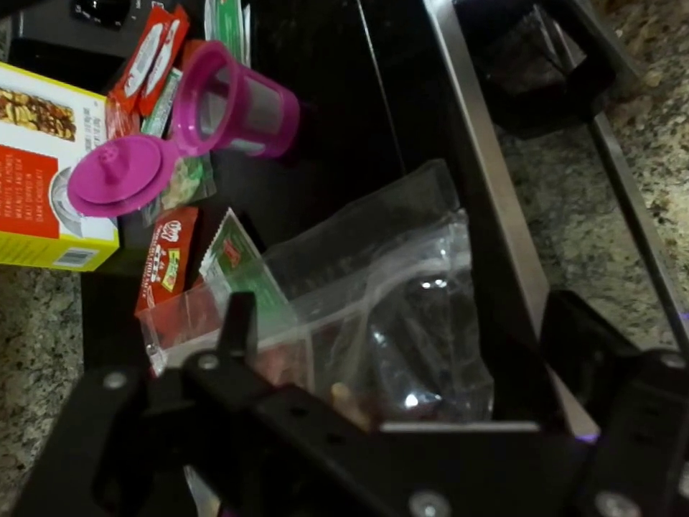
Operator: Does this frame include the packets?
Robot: Yes.
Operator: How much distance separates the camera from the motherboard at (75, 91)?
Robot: This photo doesn't show any motherboard.
